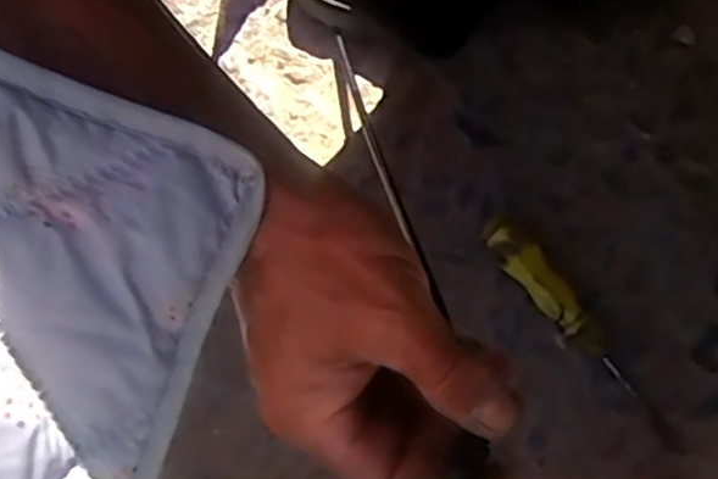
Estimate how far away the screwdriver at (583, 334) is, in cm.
50.8
